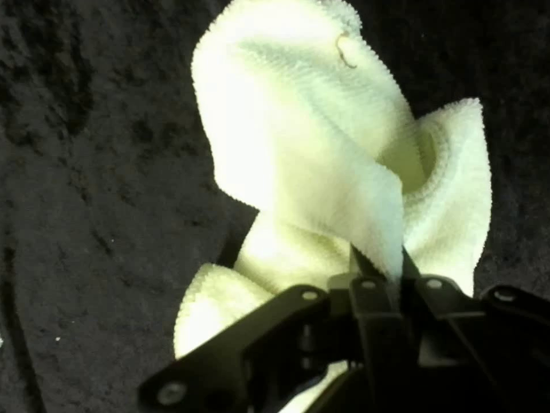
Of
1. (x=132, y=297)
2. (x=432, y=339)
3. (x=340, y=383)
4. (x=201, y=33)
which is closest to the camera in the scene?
(x=340, y=383)

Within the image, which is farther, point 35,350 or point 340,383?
point 35,350

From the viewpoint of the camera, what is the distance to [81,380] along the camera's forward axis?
28.5 centimetres

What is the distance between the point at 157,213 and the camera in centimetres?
23.2

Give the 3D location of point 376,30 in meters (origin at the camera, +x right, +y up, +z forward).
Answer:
(0.045, 0.078, 0.185)

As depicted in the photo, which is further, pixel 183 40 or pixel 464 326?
pixel 183 40

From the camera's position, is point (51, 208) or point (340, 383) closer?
point (340, 383)

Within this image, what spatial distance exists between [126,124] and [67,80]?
33mm

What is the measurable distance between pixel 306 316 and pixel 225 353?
25mm

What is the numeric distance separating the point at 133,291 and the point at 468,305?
0.649ft

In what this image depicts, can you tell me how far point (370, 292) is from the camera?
0.400ft

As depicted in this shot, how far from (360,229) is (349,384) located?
0.199 ft

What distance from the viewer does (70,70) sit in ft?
0.685

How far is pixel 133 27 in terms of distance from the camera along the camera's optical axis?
198 millimetres

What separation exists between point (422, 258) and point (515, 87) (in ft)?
0.321

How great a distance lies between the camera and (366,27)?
0.607ft

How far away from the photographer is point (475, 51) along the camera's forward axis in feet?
0.601

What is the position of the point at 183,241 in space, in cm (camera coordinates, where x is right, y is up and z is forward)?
(-5.1, -2.0, 23.7)

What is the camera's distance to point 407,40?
0.606 feet

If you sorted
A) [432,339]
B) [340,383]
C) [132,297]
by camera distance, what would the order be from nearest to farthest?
[340,383] < [432,339] < [132,297]

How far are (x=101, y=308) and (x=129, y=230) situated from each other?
0.059 metres

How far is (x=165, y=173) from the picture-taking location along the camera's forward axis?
0.223 m

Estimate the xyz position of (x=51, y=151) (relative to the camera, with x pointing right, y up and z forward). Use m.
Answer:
(-0.115, 0.028, 0.226)
